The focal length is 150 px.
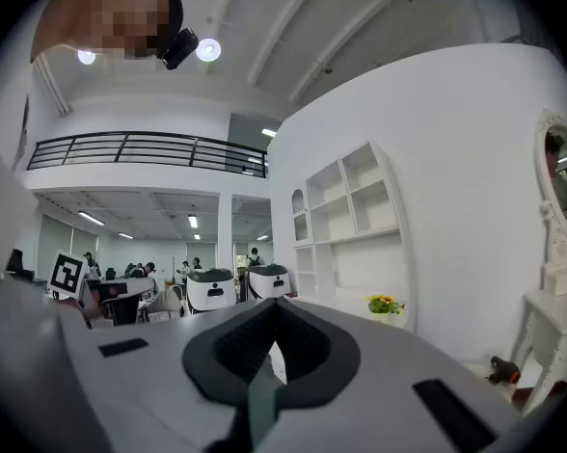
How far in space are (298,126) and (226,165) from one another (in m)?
1.667

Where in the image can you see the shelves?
(351, 219)

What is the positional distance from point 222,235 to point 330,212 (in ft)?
5.751

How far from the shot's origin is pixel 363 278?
1.147m

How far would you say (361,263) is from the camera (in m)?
1.178

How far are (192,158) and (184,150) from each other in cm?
26.8

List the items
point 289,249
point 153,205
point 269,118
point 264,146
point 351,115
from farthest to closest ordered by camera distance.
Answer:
1. point 264,146
2. point 269,118
3. point 153,205
4. point 289,249
5. point 351,115

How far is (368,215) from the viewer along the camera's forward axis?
43.86 inches

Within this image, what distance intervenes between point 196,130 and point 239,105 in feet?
4.530

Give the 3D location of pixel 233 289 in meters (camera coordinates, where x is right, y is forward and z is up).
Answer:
(-0.566, 1.533, -0.725)

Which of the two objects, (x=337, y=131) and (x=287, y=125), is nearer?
(x=337, y=131)

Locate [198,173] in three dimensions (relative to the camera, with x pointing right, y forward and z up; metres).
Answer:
(-1.500, 2.262, 0.956)

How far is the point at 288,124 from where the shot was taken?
236.6cm

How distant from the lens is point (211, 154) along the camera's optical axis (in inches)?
104.93

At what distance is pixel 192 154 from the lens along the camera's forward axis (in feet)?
7.934

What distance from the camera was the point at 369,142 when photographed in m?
0.870

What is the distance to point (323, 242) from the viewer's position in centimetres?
120.4

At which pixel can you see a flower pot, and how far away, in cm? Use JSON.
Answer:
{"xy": [384, 305], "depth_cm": 59.4}
